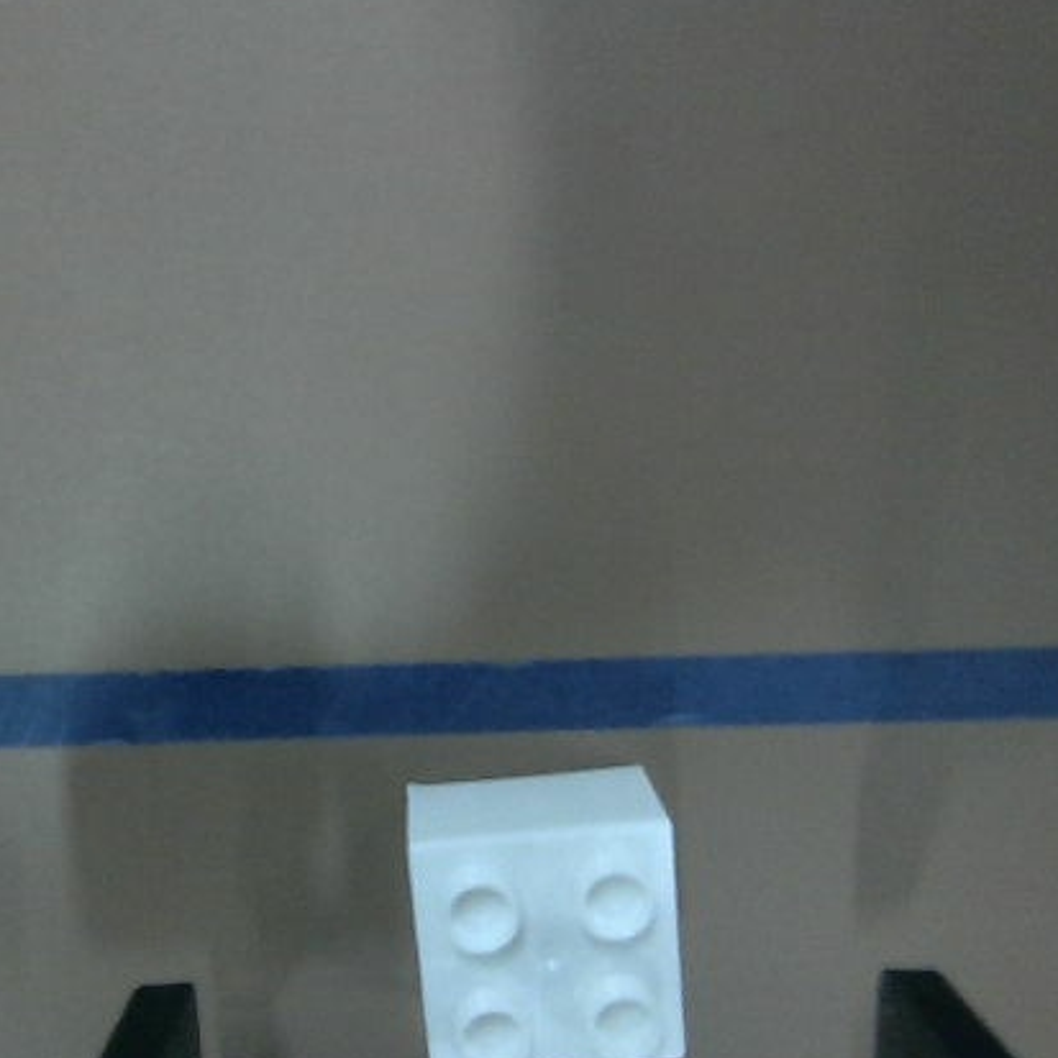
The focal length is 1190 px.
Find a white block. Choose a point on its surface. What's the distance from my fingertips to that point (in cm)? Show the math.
Where the fingertips would meet: at (529, 1012), depth ~ 16.0 cm
White block: at (541, 877), depth ~ 14.4 cm
Forward = object depth - fingertip depth = 14.4 - 16.0 = -1.6 cm
Right of the fingertips ~ 0.0 cm
Down from the fingertips ~ -2.2 cm
Total distance = sqrt(forward**2 + right**2 + down**2) = sqrt((-1.6)**2 + 0.0**2 + (-2.2)**2) = 2.7 cm
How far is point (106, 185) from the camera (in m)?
0.147
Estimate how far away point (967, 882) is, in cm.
16.6
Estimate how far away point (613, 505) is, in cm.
15.6
